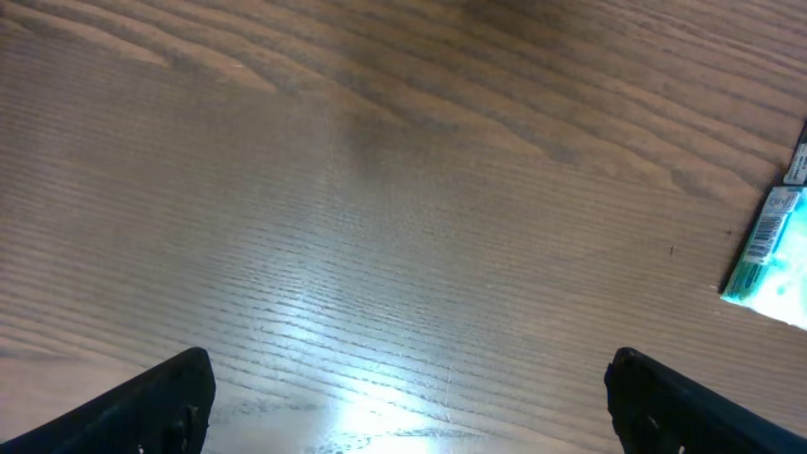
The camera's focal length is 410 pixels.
From this vantage point, how far off is the green packet, in cm? Answer in JSON. -> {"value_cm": 23}
To get my fingers lined up with the green packet, which way and how far do I move sideways, in cm? Answer in JSON. Count left as positive. -> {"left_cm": -21}
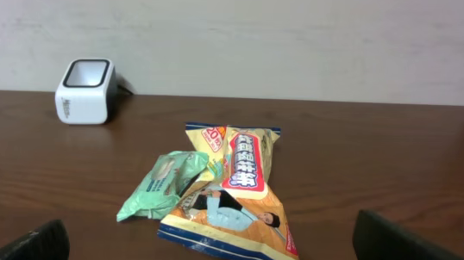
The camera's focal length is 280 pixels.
From this vantage point, how far off is the snack bag at pixel [152, 201], in cm? Answer in JSON. -> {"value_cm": 30}
To get my fingers lined up with the snack bag at pixel [152, 201], which way and how far do I move sideways, in cm? Answer in JSON. Count left as positive. -> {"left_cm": 6}
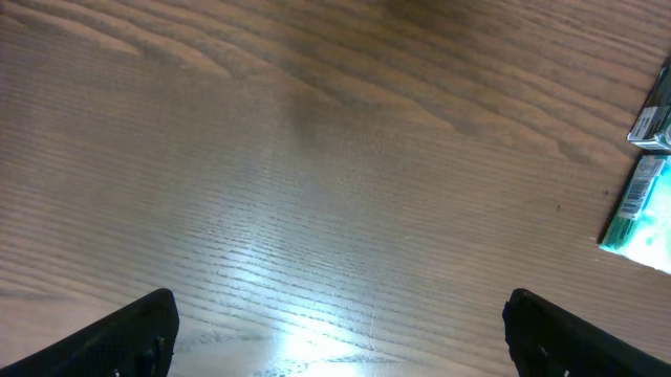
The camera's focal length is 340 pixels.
From this vantage point, how far off is the green packet at pixel [636, 239], in cm? Answer in JSON. -> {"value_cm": 23}
To get my fingers lined up with the green packet at pixel [636, 239], which way and how far do I move sideways, in cm? Answer in JSON. Positive means left. -> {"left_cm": -21}
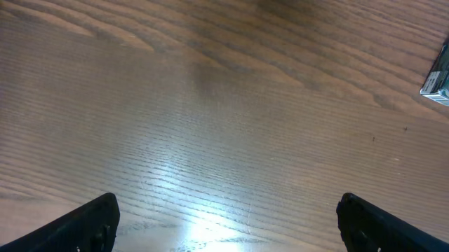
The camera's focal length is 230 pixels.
From this vantage point, how far off is the green packet, in cm? Answer in JSON. -> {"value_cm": 24}
To get my fingers lined up with the green packet, which way and how far do I move sideways, in cm? Answer in JSON. Count left as positive. -> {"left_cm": -22}
